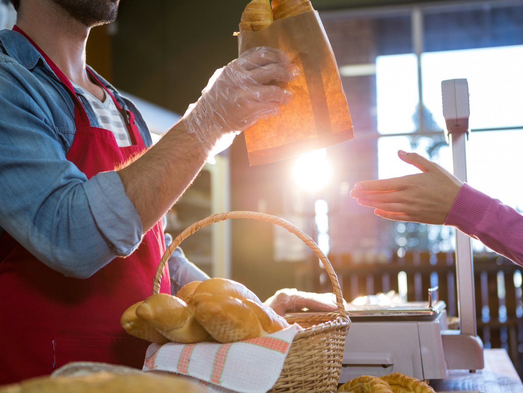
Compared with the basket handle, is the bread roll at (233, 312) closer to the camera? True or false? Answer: true
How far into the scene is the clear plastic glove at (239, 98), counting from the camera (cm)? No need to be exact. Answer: Its depth is about 110 centimeters.
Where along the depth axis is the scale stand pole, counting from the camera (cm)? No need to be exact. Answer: I'd say 143 centimeters.
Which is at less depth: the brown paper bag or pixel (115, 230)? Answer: Looks like pixel (115, 230).
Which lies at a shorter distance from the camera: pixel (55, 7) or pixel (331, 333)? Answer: Pixel (331, 333) is closer.
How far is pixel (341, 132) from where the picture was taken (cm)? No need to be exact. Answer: 120 centimeters or so.
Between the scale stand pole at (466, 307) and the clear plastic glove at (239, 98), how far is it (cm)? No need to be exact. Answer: The distance is about 63 centimeters.
